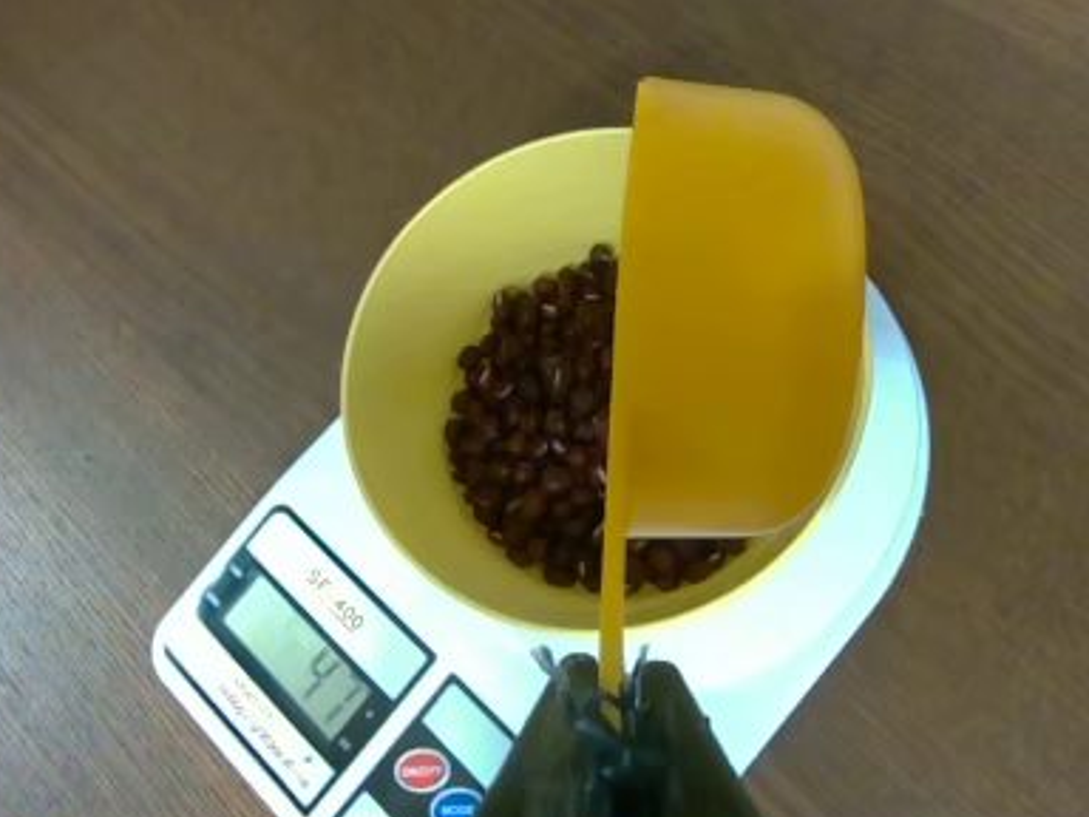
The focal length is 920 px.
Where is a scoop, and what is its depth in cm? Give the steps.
Position in the image: (741, 231)
Edges: (615, 384), (852, 397)
Size in the image = √((852 - 615)² + (397 - 384)²) = 237 px
True size ≈ 2.8 cm
Depth = focal length · true size / size in the image = 920 · 2.8 / 237 = 10.9 cm
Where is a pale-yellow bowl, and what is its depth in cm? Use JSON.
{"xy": [514, 222], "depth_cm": 24.1}
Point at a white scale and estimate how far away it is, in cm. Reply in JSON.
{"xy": [358, 685], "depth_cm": 25.4}
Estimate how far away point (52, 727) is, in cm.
28.0
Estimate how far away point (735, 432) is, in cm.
10.3
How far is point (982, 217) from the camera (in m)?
0.299
